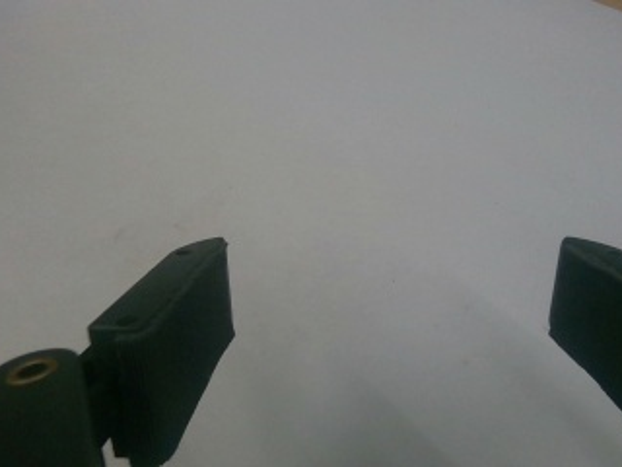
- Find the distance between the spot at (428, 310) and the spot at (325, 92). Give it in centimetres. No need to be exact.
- 15 cm
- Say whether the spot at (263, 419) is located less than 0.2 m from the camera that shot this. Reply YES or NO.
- YES
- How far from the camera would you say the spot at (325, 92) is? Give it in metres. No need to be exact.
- 0.25 m
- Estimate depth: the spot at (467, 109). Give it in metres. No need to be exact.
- 0.24 m
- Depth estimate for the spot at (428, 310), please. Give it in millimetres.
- 156 mm
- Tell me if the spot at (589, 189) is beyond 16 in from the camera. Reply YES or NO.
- NO
